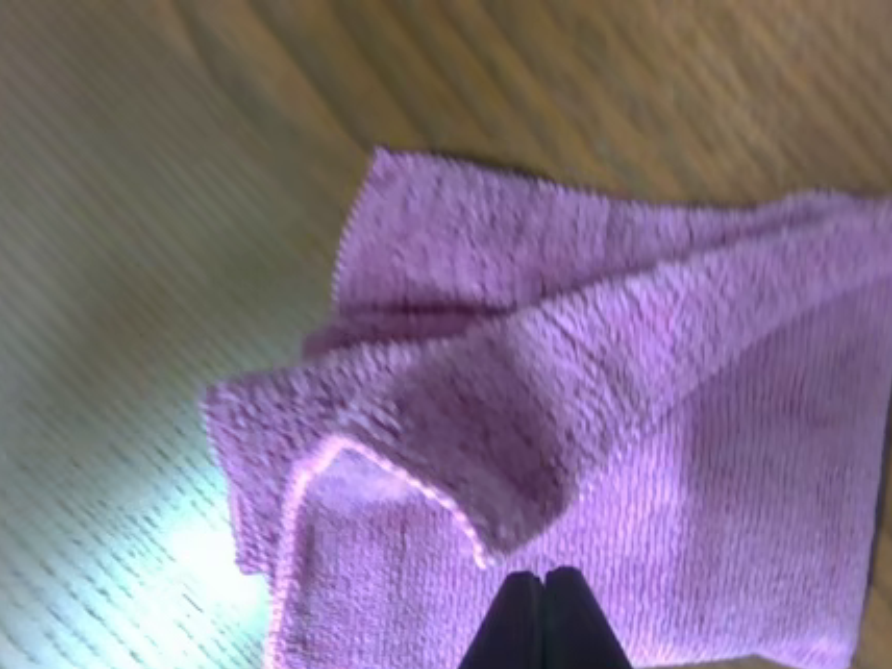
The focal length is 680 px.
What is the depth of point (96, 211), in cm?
18.4
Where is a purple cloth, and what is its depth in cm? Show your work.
Pixel: (584, 394)
Opposite edges: (204, 410), (881, 469)
Apparent size = √((881 − 204)² + (469 − 410)²) = 680 px
True size ≈ 18.3 cm
Depth = focal length × true size ÷ apparent size = 680 × 18.3 ÷ 680 = 18.3 cm
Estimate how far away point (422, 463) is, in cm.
15.4
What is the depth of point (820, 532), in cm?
18.5
